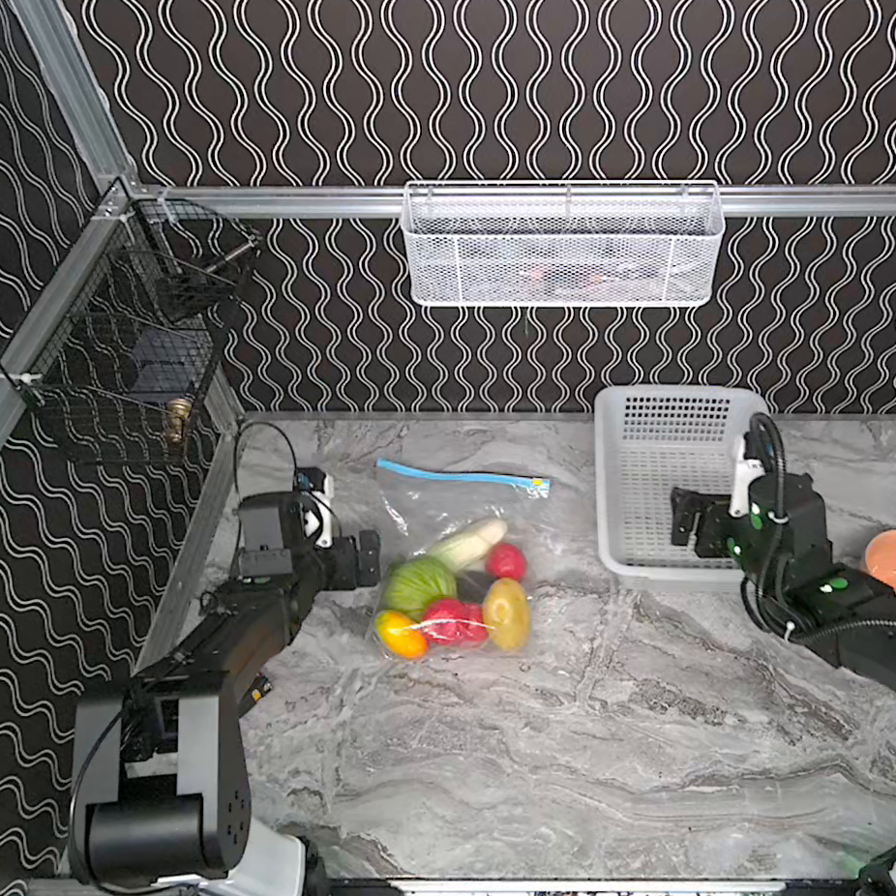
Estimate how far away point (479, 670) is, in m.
0.942
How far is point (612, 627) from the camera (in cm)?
98.3
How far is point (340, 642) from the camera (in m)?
0.972
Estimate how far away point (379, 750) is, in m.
0.881
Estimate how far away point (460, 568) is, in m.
1.017
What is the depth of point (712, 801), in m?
0.843
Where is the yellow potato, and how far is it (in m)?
(507, 603), 0.912 m
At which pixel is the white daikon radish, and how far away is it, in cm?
(462, 550), 101.6 cm
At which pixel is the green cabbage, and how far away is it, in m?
(418, 579), 0.920 m
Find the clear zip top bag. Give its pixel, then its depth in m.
(462, 566), 1.019 m
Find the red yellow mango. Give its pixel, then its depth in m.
(394, 632), 0.878 m
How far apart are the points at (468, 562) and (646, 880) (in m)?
0.455
